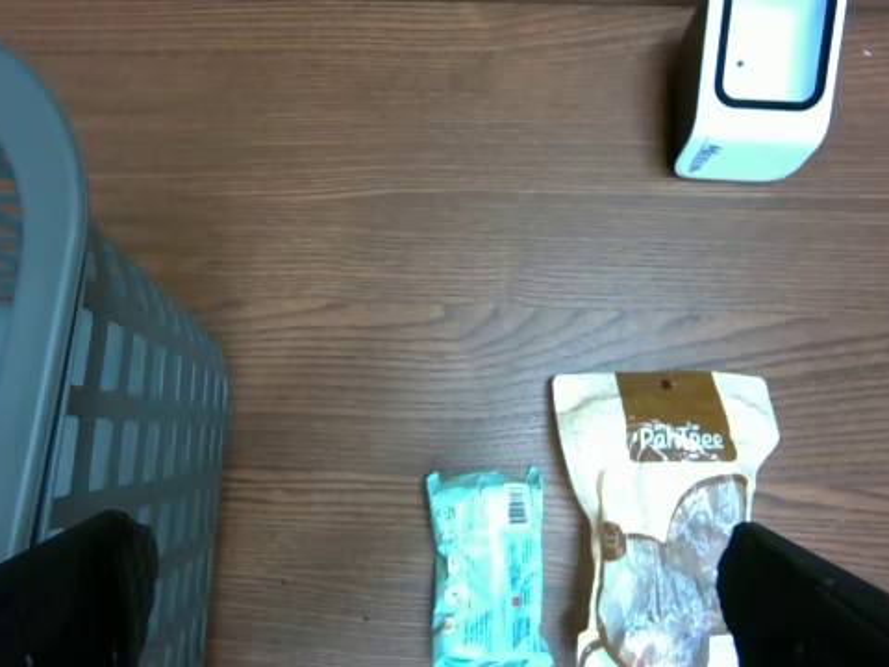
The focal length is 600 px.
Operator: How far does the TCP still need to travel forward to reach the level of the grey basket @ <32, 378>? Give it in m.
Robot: 0.061
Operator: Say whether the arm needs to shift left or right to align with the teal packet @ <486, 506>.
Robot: right
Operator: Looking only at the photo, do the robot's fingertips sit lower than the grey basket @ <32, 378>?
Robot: yes
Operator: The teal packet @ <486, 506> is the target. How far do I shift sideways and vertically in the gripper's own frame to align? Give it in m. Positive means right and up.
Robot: [0.035, -0.201]
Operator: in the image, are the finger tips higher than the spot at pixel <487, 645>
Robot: yes
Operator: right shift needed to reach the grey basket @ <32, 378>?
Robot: no
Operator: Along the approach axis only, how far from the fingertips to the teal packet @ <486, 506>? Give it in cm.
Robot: 23.4
